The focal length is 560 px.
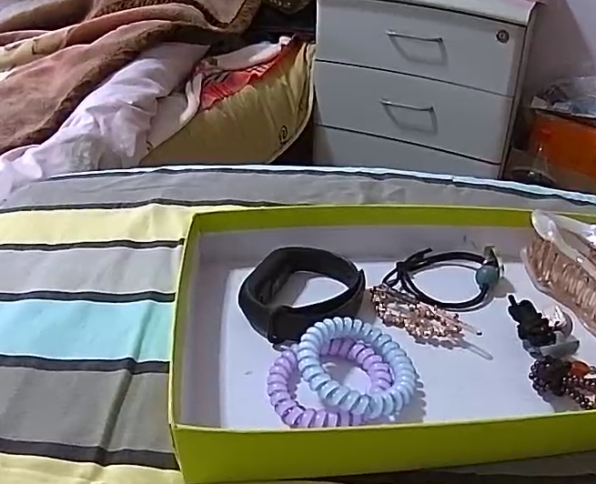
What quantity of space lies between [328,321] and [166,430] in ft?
0.274

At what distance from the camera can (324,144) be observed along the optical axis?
116.1 centimetres

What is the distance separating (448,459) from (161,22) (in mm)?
886

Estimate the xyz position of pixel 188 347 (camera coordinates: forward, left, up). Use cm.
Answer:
(24.8, 5.0, -4.7)

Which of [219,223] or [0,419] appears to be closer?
[0,419]

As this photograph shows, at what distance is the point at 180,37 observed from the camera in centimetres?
93.0

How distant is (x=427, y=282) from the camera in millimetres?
303

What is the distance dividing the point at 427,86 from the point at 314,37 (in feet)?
0.854

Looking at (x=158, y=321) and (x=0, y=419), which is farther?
(x=158, y=321)

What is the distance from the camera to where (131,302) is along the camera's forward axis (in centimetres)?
28.6

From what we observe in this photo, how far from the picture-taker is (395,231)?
1.038 feet

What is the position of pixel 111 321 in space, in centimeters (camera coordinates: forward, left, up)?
(27.3, 9.5, -3.8)

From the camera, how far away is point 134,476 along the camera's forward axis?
0.196 metres

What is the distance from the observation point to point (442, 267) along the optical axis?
1.038 feet

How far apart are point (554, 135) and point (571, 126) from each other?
4.6cm

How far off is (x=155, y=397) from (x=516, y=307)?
17.8 centimetres

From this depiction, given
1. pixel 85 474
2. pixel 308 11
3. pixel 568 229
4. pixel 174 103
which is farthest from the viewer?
pixel 308 11

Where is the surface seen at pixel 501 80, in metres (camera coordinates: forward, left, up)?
(0.940, -0.359, 0.306)

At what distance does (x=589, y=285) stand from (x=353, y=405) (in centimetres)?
15.2

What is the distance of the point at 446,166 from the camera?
3.523 ft

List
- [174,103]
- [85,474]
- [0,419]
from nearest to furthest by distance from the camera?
1. [85,474]
2. [0,419]
3. [174,103]

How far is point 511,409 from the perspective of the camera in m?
0.226

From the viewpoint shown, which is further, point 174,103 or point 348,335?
point 174,103
